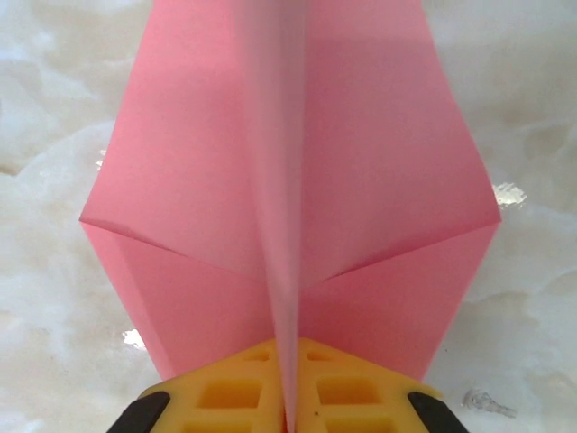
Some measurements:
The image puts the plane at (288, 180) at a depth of 8.8 centimetres.
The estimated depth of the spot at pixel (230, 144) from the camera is 8.7 centimetres.
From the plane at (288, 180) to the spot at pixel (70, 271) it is 6.4 centimetres.
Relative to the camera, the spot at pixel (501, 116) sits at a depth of 8.2 centimetres.
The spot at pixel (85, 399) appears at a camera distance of 10.1 centimetres.
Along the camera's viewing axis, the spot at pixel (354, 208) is 8.6 centimetres out.
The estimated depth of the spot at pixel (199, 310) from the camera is 9.4 centimetres.
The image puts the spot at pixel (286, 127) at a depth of 8.5 centimetres.
